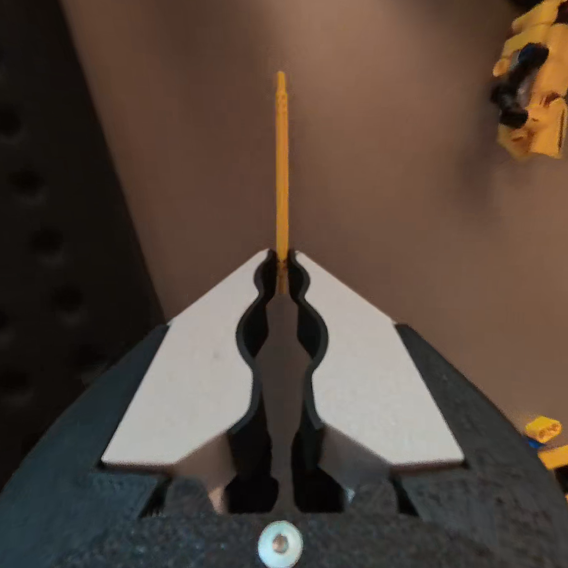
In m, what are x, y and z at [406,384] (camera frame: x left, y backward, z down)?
(-0.026, -0.078, 0.022)

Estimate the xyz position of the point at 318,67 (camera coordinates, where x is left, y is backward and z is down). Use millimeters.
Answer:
(-17, -174, -101)

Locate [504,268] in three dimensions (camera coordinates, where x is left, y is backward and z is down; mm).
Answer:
(-115, -189, -8)

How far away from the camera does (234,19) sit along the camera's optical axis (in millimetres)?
167

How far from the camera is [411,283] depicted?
0.178 metres

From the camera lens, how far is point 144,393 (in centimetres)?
7.6

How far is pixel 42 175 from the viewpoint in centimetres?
13.0

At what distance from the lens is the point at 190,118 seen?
16.1 cm

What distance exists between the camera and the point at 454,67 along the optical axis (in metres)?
0.188

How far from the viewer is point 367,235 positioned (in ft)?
0.574

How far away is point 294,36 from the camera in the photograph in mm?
172

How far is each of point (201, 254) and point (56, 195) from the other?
56 mm

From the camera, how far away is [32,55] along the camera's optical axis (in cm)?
13.3
